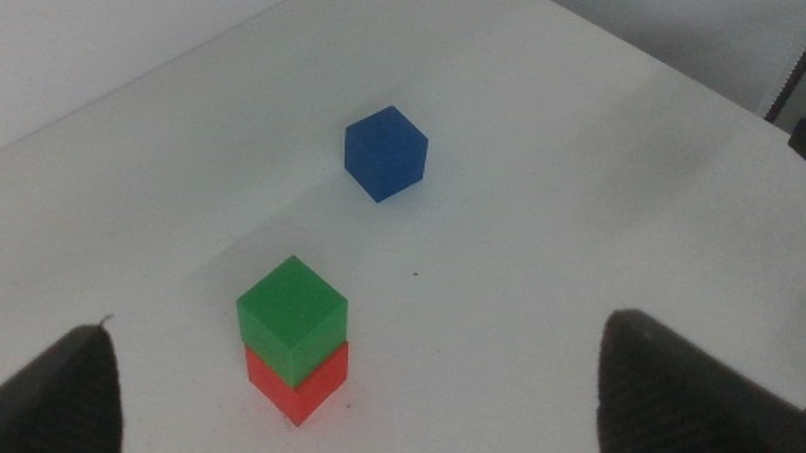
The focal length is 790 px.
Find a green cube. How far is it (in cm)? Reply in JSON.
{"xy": [291, 311], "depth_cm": 47.7}
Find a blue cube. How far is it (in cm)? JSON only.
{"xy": [385, 140], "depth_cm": 66.2}
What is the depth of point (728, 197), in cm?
68.2
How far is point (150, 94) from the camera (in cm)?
78.0
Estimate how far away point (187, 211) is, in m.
0.68
